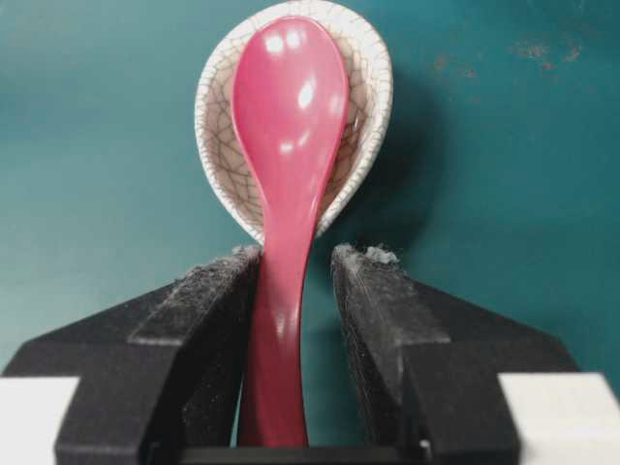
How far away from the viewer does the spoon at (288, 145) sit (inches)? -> About 7.4 inches
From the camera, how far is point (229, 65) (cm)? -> About 19.9 centimetres
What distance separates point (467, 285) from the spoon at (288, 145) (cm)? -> About 6.7 centimetres
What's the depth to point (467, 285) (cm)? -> About 18.6 centimetres
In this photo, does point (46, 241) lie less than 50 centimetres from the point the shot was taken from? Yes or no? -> Yes
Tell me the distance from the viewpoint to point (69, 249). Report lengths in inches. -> About 8.6 inches
